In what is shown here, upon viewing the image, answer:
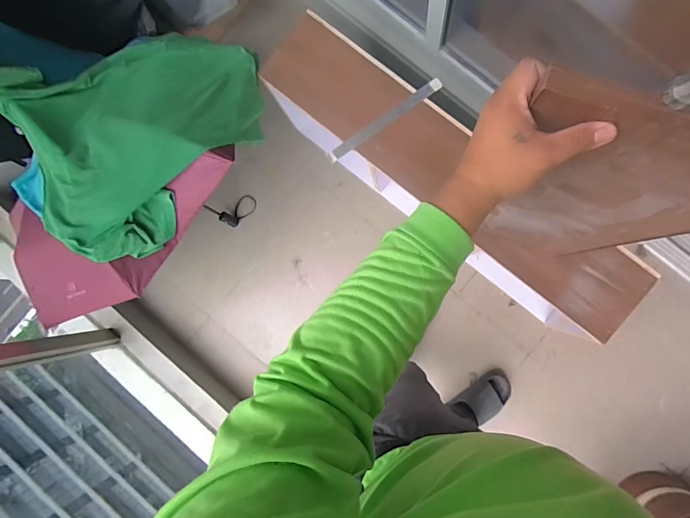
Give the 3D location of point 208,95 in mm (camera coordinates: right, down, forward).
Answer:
(-300, -363, 907)

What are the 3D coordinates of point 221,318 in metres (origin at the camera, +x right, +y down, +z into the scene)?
(-0.409, 0.200, 1.335)

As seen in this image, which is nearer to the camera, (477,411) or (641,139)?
(641,139)

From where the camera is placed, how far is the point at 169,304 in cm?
132.2

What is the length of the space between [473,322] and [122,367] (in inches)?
42.95

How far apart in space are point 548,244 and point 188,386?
1.121m

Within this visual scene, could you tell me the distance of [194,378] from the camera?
1.283 metres

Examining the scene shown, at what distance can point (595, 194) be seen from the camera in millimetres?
464

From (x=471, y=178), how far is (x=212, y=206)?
3.549ft

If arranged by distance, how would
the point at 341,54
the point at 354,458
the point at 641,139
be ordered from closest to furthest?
1. the point at 354,458
2. the point at 641,139
3. the point at 341,54

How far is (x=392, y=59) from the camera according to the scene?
1199 millimetres

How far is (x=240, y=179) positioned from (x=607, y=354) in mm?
1278

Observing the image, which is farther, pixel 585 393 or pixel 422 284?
pixel 585 393

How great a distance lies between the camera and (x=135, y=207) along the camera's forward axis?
0.850 metres

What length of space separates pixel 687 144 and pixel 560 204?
24.9 centimetres

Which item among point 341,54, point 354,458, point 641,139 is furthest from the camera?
point 341,54

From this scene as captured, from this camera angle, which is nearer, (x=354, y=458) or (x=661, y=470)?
(x=354, y=458)

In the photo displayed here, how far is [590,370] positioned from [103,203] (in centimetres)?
135.1

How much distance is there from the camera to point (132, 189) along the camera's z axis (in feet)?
2.763

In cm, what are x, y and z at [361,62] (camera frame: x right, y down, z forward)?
(4.4, -48.4, 97.0)

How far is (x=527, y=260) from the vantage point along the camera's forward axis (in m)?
0.855

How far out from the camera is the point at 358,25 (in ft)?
3.879

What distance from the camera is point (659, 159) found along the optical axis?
0.335 metres
